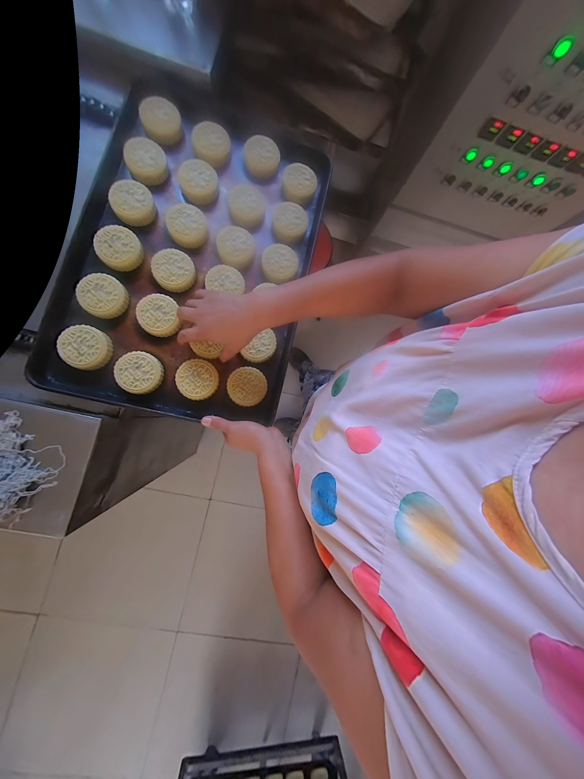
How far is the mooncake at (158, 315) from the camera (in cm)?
43.5
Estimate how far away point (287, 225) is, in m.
0.48
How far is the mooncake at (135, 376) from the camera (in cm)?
42.2
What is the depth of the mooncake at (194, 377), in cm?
43.1
